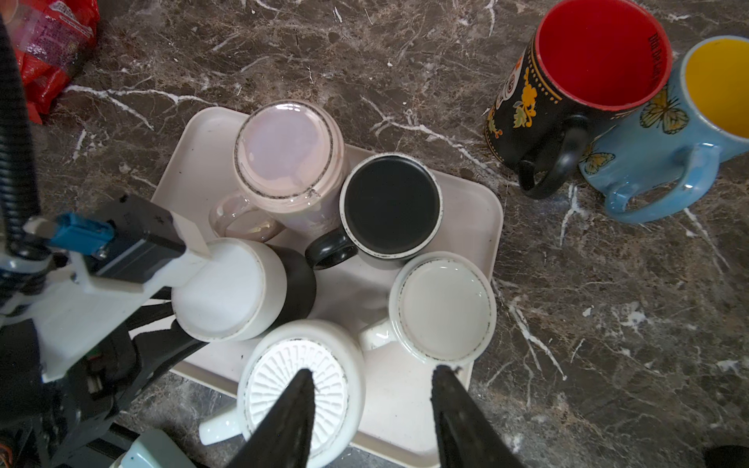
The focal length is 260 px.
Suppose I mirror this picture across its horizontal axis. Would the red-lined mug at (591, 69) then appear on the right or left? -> Right.
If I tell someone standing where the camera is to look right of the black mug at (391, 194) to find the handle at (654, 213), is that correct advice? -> Yes.
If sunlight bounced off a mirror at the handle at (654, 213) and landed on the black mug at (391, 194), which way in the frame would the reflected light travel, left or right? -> Left.
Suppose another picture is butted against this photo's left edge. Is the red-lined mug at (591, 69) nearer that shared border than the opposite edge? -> No.
